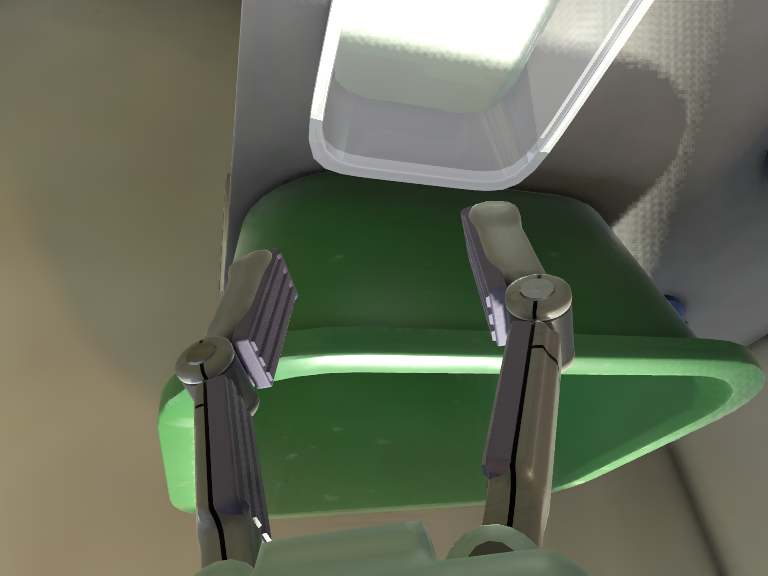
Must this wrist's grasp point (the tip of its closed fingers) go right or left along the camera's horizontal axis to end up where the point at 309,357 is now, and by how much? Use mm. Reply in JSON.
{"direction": "left", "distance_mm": 28}

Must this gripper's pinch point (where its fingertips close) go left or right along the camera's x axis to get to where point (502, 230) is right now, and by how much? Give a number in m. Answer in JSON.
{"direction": "right", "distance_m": 0.028}

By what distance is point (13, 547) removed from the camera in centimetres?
50.6

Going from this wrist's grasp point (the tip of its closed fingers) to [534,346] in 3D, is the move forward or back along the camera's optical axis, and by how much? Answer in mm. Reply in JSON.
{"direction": "back", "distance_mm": 40}

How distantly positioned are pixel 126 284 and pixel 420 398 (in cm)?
40.3

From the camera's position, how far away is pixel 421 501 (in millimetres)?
503

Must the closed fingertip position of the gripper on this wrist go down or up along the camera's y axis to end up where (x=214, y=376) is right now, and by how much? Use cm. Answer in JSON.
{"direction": "down", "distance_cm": 1.8}

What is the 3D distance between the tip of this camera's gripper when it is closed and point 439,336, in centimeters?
11.7

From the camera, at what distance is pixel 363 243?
0.297m

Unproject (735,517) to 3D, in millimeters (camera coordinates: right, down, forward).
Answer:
(435, 284, 673)

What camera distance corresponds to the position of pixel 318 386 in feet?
1.713

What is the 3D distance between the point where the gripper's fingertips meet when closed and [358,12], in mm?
167

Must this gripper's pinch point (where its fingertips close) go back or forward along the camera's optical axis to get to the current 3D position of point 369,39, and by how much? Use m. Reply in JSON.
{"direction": "forward", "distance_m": 0.126}

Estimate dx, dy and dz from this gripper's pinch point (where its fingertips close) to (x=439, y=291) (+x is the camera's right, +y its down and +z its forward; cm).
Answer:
(3.1, 0.3, 15.7)

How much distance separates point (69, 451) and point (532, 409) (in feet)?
2.017

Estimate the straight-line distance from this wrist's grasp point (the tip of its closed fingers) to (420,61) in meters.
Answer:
0.178

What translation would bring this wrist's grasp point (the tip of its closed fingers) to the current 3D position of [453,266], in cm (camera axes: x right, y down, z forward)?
(4.1, -1.1, 17.3)

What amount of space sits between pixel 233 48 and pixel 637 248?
2.767 ft

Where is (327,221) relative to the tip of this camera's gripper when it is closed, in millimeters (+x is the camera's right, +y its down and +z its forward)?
(-30, -36, 176)

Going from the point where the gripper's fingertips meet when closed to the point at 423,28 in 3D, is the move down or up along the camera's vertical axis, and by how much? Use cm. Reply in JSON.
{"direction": "up", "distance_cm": 12.0}
